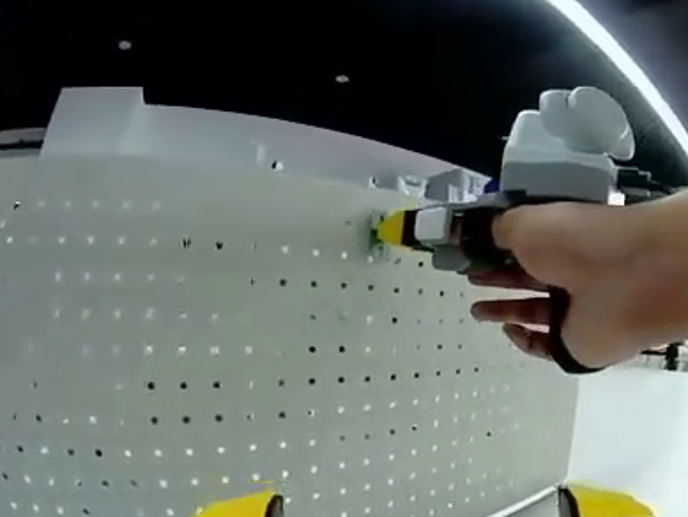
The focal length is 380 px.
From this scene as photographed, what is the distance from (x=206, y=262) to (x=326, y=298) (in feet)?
0.329

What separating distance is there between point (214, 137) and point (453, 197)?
1932 millimetres

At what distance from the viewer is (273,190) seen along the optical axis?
29.2 centimetres

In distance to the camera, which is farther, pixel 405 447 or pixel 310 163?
pixel 310 163

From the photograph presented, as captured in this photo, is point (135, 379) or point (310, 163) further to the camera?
point (310, 163)

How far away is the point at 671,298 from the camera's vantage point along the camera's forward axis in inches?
4.00

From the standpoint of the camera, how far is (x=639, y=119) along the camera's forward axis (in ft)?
8.057

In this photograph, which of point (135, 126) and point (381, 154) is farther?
point (381, 154)

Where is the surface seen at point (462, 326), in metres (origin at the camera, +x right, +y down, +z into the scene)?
(0.118, 0.067, 0.356)

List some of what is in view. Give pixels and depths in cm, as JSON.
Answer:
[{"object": "green hook", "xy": [377, 229], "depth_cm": 31.7}, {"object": "white pegboard", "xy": [236, 402], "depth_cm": 26.1}]

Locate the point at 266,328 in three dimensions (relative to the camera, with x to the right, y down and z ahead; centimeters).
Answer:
(-6.0, 5.1, 27.9)

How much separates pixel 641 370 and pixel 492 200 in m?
1.854

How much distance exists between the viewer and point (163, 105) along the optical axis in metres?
2.584

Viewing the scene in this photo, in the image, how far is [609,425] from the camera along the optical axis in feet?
2.151

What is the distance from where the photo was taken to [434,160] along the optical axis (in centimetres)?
345.5

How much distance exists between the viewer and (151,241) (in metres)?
0.250

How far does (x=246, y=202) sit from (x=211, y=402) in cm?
15.1

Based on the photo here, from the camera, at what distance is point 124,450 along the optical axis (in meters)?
0.220
